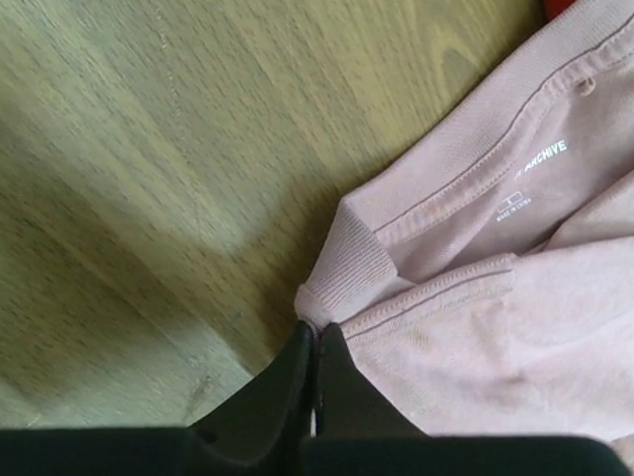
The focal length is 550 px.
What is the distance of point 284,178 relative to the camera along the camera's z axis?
0.521ft

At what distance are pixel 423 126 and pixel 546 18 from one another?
68mm

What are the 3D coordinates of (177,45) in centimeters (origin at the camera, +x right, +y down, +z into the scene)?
(-3.4, -4.6, 13.6)

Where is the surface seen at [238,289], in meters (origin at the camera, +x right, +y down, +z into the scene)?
(-0.022, 0.015, 0.159)

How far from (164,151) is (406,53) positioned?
81mm

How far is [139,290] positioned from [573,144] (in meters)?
0.155

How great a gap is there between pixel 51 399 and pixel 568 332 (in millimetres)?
184

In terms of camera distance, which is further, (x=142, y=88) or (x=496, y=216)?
(x=496, y=216)

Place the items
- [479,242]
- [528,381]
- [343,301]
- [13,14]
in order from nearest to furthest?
1. [13,14]
2. [343,301]
3. [479,242]
4. [528,381]

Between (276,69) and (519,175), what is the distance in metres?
0.095

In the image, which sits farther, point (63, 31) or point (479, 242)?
point (479, 242)

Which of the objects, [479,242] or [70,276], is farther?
[479,242]

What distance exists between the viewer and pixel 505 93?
0.597ft

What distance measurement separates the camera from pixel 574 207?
202mm

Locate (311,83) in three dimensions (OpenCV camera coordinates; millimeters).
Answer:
(-1, -43, 157)

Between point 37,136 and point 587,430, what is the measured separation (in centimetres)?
25.1

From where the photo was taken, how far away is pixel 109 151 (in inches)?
5.25

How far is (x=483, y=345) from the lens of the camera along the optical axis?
0.194 m

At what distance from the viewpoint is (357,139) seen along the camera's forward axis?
0.554 ft

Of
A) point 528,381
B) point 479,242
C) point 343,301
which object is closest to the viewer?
point 343,301

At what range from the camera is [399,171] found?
175 mm

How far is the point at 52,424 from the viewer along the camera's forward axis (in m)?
0.140

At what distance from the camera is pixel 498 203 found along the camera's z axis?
0.623ft
